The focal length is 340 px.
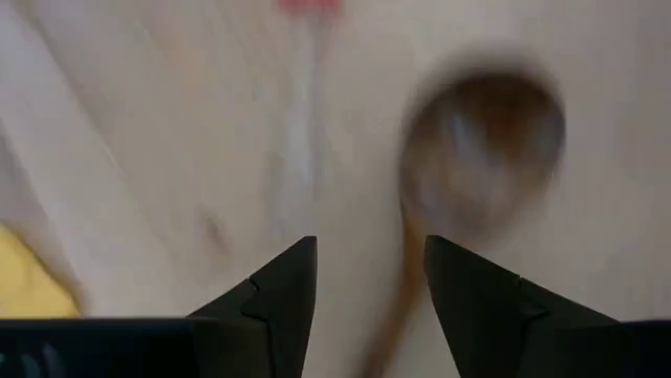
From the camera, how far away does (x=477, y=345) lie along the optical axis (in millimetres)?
74

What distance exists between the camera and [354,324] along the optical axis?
147 millimetres

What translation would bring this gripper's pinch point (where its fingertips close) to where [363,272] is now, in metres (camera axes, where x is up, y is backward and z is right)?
(-0.016, -0.038, 0.000)

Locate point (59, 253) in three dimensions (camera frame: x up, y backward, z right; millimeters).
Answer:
(-32, -174, -145)

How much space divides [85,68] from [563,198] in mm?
240

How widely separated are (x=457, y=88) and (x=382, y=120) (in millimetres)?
35

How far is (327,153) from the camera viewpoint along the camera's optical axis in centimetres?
15.4

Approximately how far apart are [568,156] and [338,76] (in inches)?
4.05

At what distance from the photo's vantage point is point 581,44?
13.8 centimetres

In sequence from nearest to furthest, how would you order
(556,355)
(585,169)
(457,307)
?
1. (556,355)
2. (457,307)
3. (585,169)

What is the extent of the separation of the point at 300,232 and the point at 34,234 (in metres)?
0.145

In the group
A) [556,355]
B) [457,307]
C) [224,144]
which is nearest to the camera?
[556,355]

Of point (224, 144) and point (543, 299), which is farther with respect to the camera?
point (224, 144)

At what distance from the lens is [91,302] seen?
16.9 centimetres

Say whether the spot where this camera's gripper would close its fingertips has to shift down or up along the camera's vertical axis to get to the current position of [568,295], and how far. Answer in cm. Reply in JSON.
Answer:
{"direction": "down", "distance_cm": 2.2}

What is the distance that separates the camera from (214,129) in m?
0.164

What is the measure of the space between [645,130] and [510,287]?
0.373ft

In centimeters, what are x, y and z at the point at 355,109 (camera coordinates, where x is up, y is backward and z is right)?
(3.7, -15.3, 0.8)

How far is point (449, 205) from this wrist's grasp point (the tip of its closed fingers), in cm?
5.1

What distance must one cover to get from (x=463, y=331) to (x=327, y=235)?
0.262ft

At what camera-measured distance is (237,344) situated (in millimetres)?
45

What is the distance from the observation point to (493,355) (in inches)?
2.70

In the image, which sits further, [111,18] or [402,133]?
[111,18]

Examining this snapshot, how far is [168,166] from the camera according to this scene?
167mm

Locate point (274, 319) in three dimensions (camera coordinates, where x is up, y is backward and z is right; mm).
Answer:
(-23, -61, -11)

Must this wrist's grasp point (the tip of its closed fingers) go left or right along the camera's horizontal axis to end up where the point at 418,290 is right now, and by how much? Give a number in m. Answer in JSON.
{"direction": "right", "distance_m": 0.023}

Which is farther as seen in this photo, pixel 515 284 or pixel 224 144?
pixel 224 144
